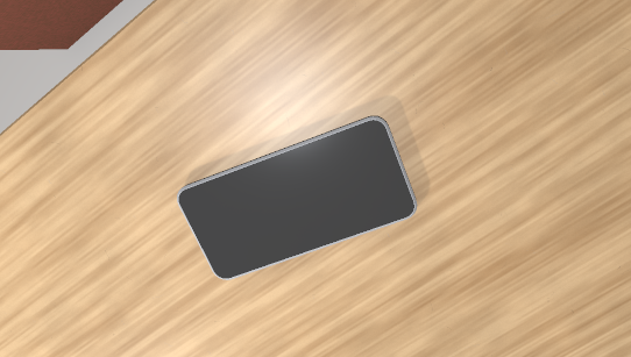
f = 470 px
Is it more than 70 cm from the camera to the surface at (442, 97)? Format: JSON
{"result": false}
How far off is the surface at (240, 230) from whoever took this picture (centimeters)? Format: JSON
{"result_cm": 33.5}
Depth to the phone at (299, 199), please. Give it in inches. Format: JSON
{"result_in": 12.7}
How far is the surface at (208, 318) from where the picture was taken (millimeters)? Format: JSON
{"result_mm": 368}
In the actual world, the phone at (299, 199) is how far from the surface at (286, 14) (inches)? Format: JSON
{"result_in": 4.7}
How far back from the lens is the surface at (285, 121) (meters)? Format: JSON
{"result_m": 0.317}
